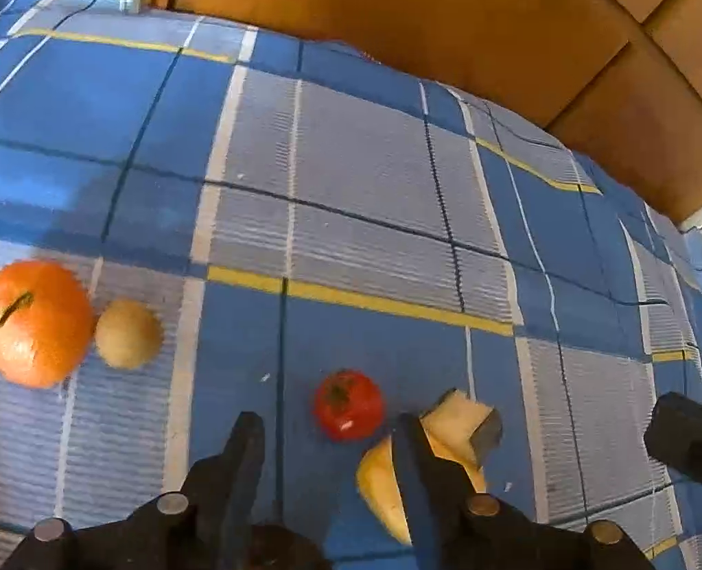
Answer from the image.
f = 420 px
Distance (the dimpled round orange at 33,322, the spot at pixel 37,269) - 18 millimetres
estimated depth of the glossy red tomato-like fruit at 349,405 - 145 millimetres
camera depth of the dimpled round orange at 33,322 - 98 millimetres
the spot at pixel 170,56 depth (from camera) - 217 millimetres
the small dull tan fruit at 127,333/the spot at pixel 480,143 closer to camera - The small dull tan fruit at 127,333
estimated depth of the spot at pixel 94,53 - 194 millimetres
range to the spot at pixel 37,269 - 104 millimetres
